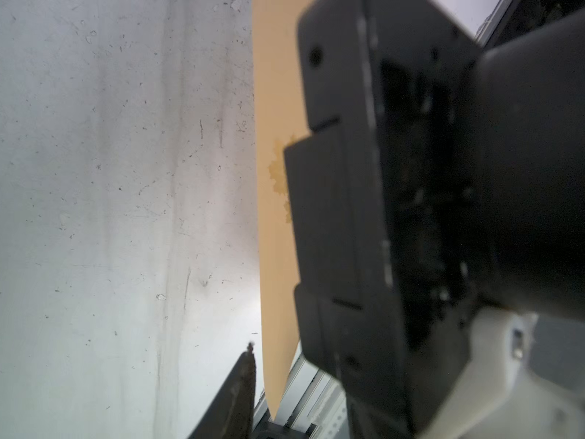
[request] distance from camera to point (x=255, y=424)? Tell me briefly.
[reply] The distance from the camera to point (x=255, y=424) is 11.3 inches.
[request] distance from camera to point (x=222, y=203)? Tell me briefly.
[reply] The distance from the camera to point (x=222, y=203) is 8.3 inches.
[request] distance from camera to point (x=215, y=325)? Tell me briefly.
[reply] The distance from the camera to point (x=215, y=325) is 9.2 inches.
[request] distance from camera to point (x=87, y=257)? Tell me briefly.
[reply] The distance from the camera to point (x=87, y=257) is 7.8 inches.
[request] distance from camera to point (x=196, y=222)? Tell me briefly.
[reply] The distance from the camera to point (x=196, y=222) is 8.3 inches.
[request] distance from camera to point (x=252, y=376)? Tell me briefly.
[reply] The distance from the camera to point (x=252, y=376) is 3.2 inches.
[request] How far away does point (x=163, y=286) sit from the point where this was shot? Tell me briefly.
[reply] The range from the camera to point (x=163, y=286) is 8.5 inches.
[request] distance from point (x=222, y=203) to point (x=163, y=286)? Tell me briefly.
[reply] The vector from point (x=222, y=203) to point (x=163, y=286) has a length of 3.4 inches.
